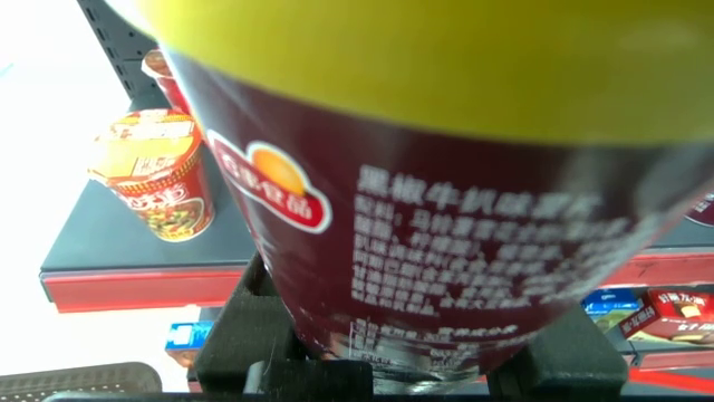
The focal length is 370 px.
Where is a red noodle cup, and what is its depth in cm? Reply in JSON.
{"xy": [147, 163], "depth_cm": 28.8}
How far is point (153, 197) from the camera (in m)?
0.29
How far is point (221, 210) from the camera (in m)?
0.39
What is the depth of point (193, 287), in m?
0.35
